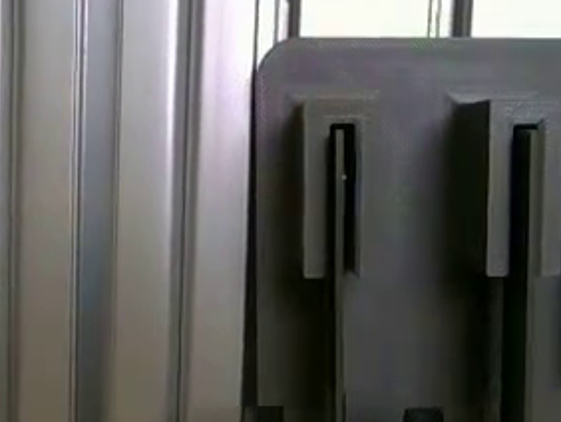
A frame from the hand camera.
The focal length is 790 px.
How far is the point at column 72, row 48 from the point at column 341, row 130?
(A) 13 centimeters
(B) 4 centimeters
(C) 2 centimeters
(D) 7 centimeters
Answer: (D)
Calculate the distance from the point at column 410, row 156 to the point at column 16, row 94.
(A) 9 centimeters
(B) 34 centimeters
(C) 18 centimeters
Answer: (A)
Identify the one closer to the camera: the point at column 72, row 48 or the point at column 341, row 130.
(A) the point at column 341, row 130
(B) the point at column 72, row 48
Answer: (A)
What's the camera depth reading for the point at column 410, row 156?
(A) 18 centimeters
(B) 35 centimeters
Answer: (A)
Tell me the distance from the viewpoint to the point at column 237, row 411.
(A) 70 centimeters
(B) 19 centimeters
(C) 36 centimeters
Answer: (B)
